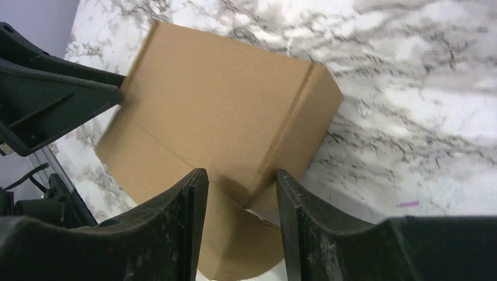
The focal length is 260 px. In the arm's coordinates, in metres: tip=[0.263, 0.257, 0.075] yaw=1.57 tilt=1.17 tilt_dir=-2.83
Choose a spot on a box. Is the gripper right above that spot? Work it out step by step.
Box: at (230, 105)
Where the gripper would land: (243, 174)
Error right in the image ≈ -0.010 m
Error up in the image ≈ 0.045 m
Image right, in the arm's axes = (cos(yaw), sin(yaw)) = (cos(1.57), sin(1.57)) = (0.001, 1.000)
Image up, in the arm's axes = (-sin(yaw), cos(yaw)) = (-1.000, 0.001)
Move = error right × image right + error up × image up = -0.010 × (0.001, 1.000) + 0.045 × (-1.000, 0.001) = (-0.045, -0.010) m
New position = tip + move = (0.263, 0.257) + (-0.045, -0.010) = (0.218, 0.247) m
Distance to move = √((-0.045)² + (-0.010)²) = 0.046 m
Lined up (within 0.02 m)? 0.046 ≥ 0.02, so no
